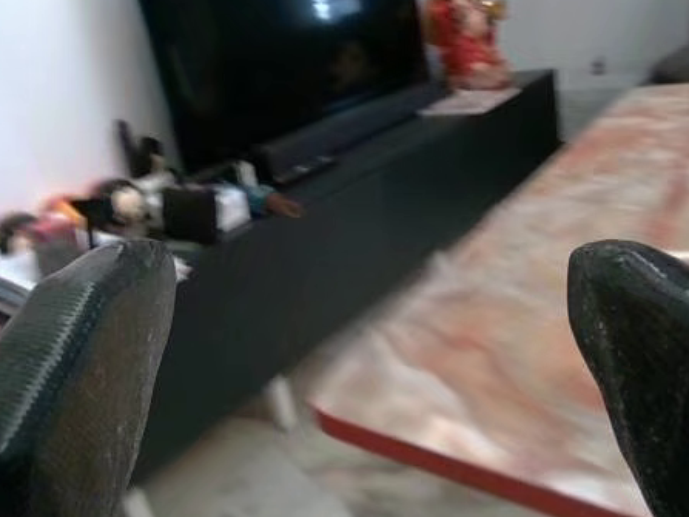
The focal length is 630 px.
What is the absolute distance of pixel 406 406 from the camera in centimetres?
36.1

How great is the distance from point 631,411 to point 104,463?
0.216 feet

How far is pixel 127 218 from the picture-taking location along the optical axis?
4.082 feet

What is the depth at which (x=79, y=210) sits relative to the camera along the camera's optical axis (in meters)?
0.94

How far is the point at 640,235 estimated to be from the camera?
491mm

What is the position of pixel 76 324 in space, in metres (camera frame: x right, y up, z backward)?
(-0.029, -0.007, -0.067)

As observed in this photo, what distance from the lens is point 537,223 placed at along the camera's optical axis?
551 millimetres

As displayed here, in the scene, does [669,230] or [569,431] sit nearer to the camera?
[569,431]

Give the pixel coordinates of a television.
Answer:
[270,8]

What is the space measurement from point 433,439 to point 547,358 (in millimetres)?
92

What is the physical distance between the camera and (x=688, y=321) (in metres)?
0.07

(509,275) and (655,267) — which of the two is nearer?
(655,267)

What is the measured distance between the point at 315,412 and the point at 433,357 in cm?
8.3

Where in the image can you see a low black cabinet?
(355,233)

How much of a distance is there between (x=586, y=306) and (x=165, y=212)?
109.9cm

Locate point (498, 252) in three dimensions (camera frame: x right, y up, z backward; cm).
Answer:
(12.5, 0.6, -51.2)

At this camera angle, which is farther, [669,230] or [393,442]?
[669,230]

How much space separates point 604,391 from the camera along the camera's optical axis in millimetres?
91

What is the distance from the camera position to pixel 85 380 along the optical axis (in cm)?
6.5
